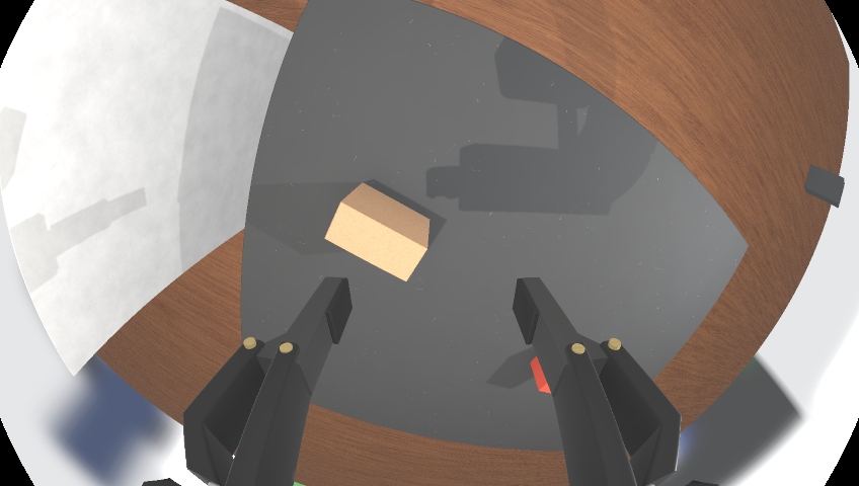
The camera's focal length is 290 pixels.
<question>How far does the hand have to reach forward to get level with point (580,183)? No need to be exact. Spell it out.</question>
<answer>One hundred ninety-two millimetres</answer>
<question>How far should the end effector advance along its axis to be level with the box @ (380,231)? No need to be exact. Spell it out.</question>
<answer>One hundred seventeen millimetres</answer>
<question>What lateral and vertical jog brings the TCP onto the line toward point (287,94)? No need to be exact. Spell it out.</question>
<answer>One hundred sixty-three millimetres to the left / one hundred twenty-three millimetres up</answer>
<question>How far sideways, vertically and forward or back is point (526,186) from the tool tip? No need to be exact. Spell it out.</question>
<answer>One hundred four millimetres to the right / twelve millimetres up / one hundred ninety-three millimetres forward</answer>
<question>sideways and vertical correction to aim the gripper at point (580,183)? No need to be exact. Spell it out.</question>
<answer>One hundred seventy-three millimetres to the right / twenty millimetres up</answer>
<question>Point (287,94) is how far from the camera? No need to be exact. Spell it out.</question>
<answer>Two hundred sixty-six millimetres</answer>
<question>Sideways move to line up with the box @ (380,231), please. No need to be exact. Spell it out.</question>
<answer>Forty-five millimetres to the left</answer>
